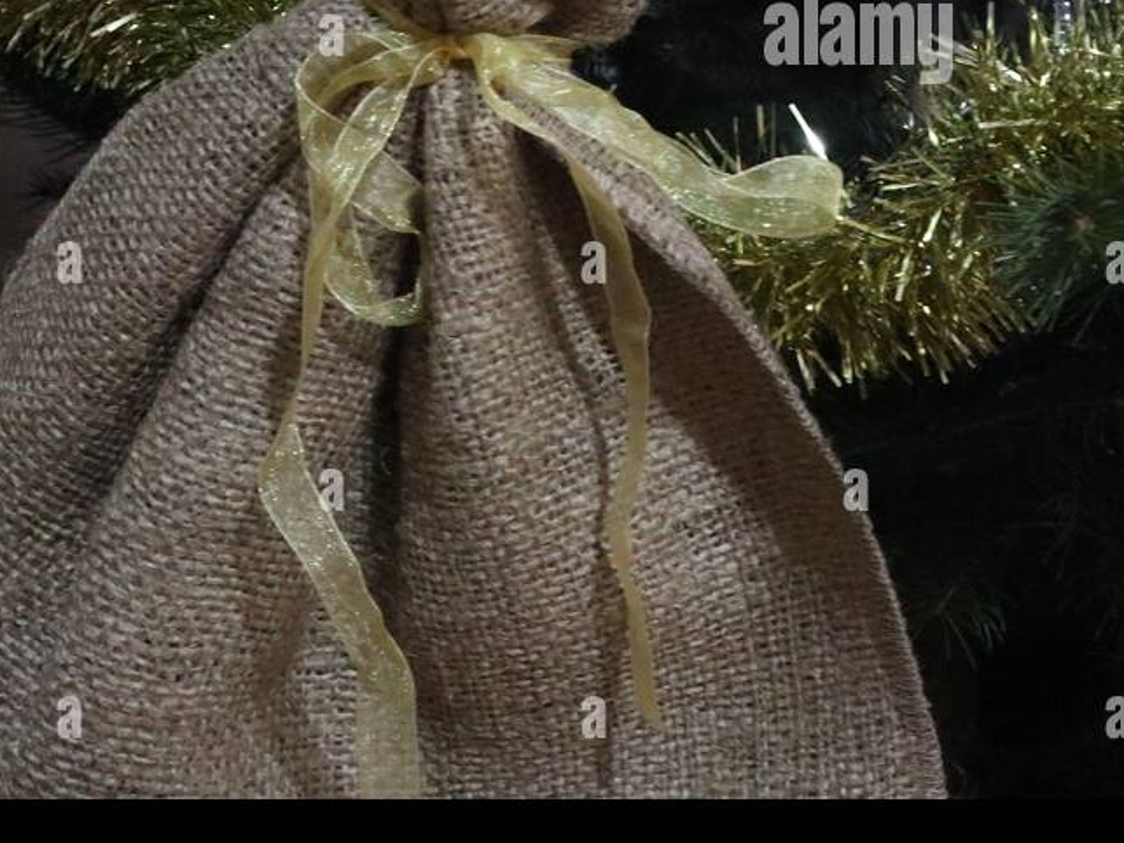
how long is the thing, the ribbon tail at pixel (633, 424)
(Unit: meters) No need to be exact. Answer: Looks like 0.10 meters.
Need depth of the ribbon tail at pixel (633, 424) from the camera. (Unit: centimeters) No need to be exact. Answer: The camera is 38 centimeters from the ribbon tail at pixel (633, 424).
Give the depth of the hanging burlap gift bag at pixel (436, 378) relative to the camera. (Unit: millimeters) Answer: 379 millimeters from the camera.
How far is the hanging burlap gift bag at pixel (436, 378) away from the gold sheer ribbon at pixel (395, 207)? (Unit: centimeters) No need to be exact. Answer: 3 centimeters
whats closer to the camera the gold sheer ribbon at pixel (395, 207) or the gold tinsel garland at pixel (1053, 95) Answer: Pretty sure it's the gold sheer ribbon.
